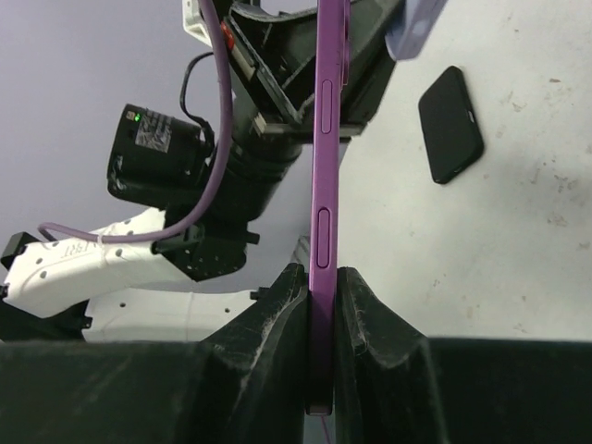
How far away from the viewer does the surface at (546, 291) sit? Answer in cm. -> 32.1
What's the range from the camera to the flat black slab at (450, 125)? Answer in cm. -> 47.4
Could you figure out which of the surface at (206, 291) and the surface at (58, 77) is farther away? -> surface at (206, 291)
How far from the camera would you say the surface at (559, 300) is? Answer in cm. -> 30.9
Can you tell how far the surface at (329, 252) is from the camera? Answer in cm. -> 11.7
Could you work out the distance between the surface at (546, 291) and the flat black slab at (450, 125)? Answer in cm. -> 23.5
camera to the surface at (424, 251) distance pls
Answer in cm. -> 48.1
